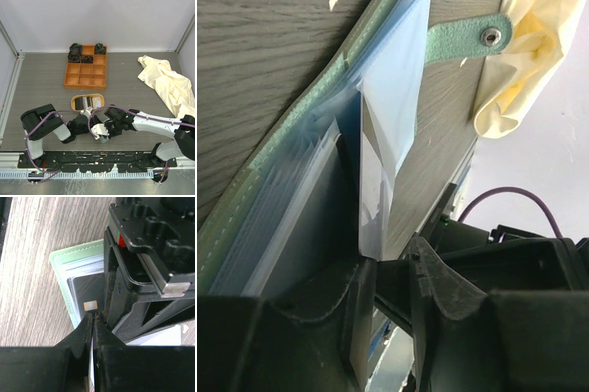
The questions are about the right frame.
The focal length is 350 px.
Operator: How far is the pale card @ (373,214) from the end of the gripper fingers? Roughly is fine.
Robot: ~3 centimetres.
